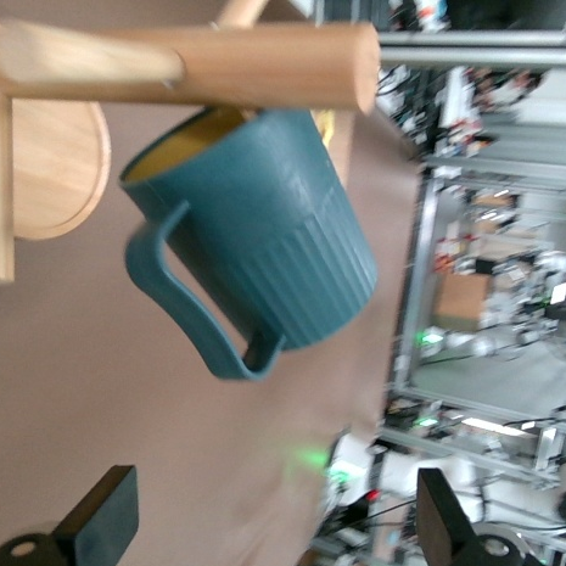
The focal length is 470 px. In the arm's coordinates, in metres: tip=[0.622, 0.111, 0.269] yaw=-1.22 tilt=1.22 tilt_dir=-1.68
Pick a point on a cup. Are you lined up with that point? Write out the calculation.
Cup: pixel (269, 233)
Where the gripper would land if lowered vertically: left of the picture
Offset right in the picture ≈ 0.039 m
Offset up in the picture ≈ 0.073 m
Picture right, in the arm's axes = (cos(yaw), sin(yaw)) = (cos(-1.22), sin(-1.22)) = (0.344, -0.939)
Picture up, in the arm's axes = (-sin(yaw), cos(yaw)) = (0.939, 0.344)
Move = offset right × picture right + offset up × picture up = 0.039 × (0.344, -0.939) + 0.073 × (0.939, 0.344) = (0.082, -0.012) m
Goal = tip + move = (0.622, 0.111) + (0.082, -0.012) = (0.704, 0.099) m
Length of the move = √(0.082² + (-0.012)²) = 0.083 m
Lined up (within 0.02 m)? 0.083 ≥ 0.02, so no
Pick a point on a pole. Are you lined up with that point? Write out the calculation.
Pole: pixel (222, 68)
Where the gripper would land if lowered vertically: left of the picture
Offset right in the picture ≈ 0.038 m
Offset up in the picture ≈ 0.126 m
Picture right, in the arm's axes = (cos(yaw), sin(yaw)) = (cos(-1.22), sin(-1.22)) = (0.344, -0.939)
Picture up, in the arm's axes = (-sin(yaw), cos(yaw)) = (0.939, 0.344)
Move = offset right × picture right + offset up × picture up = 0.038 × (0.344, -0.939) + 0.126 × (0.939, 0.344) = (0.131, 0.008) m
Goal = tip + move = (0.622, 0.111) + (0.131, 0.008) = (0.753, 0.119) m
Length of the move = √(0.131² + 0.008²) = 0.131 m
Lined up (within 0.02 m)? 0.131 ≥ 0.02, so no
